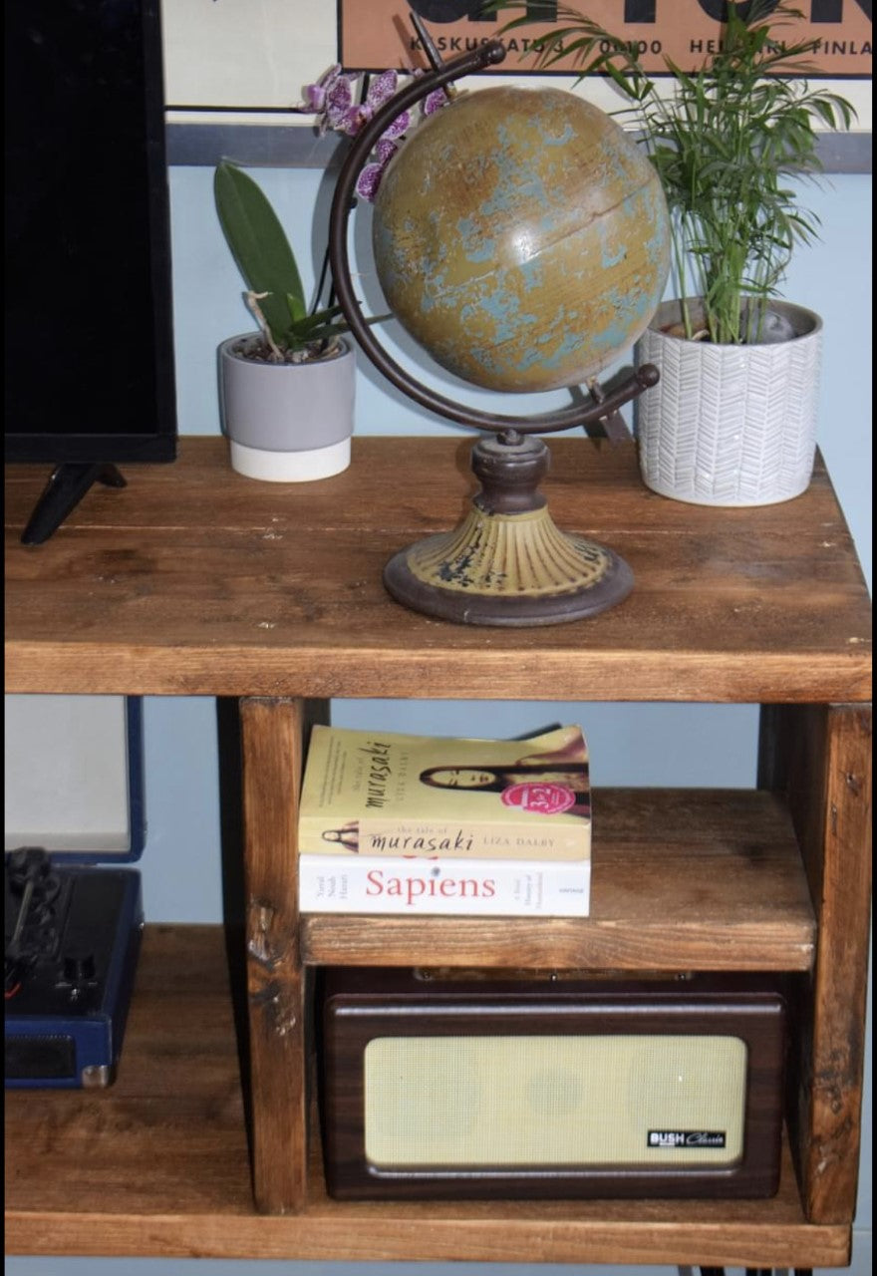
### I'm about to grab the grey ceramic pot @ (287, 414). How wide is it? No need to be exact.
Close to 11 centimetres.

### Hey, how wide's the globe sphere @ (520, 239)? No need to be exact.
Maybe 20 centimetres.

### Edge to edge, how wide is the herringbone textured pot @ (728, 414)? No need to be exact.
I'd estimate 16 centimetres.

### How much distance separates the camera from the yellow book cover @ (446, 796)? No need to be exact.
Maybe 174 centimetres.

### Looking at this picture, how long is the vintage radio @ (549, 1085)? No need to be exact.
It's 32 centimetres long.

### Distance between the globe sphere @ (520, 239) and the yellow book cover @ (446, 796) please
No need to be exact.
Close to 39 centimetres.

